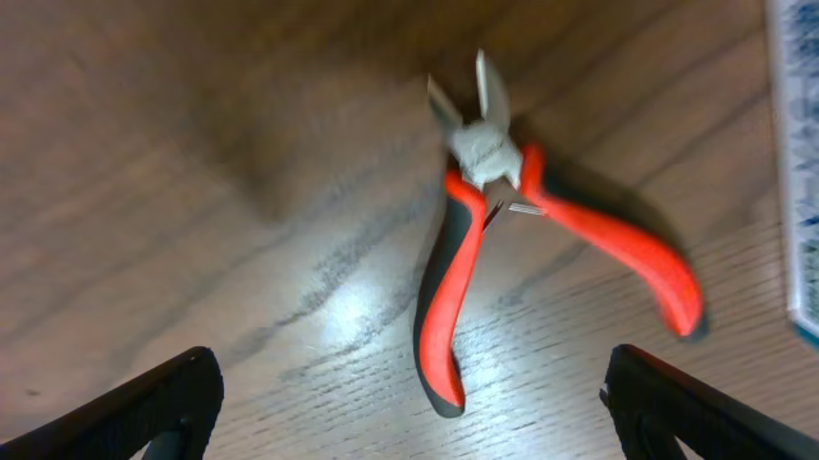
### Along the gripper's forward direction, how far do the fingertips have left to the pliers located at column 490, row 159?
Around 3.0 centimetres.

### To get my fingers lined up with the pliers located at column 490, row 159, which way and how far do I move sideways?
Right: 2.1 centimetres.

